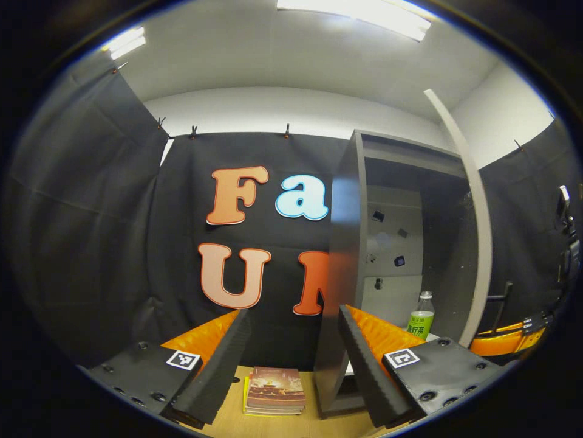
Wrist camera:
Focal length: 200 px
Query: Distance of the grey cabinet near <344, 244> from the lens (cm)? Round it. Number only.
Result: 45
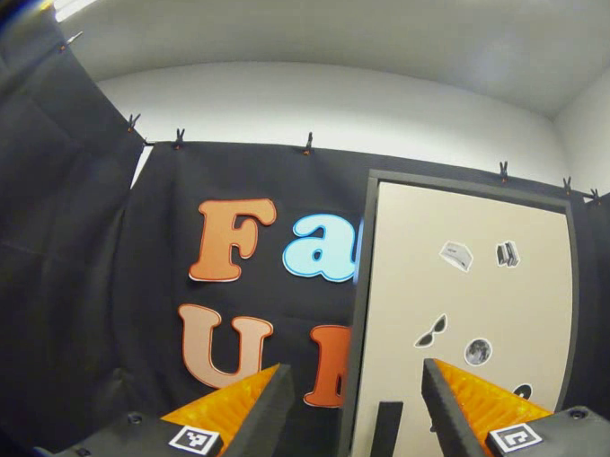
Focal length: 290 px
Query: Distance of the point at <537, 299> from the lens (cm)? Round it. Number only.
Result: 33
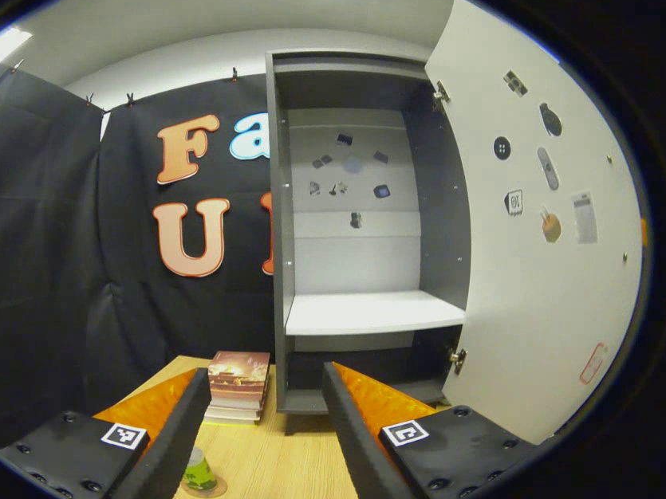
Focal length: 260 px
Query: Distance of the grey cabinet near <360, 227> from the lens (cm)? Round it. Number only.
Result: 69
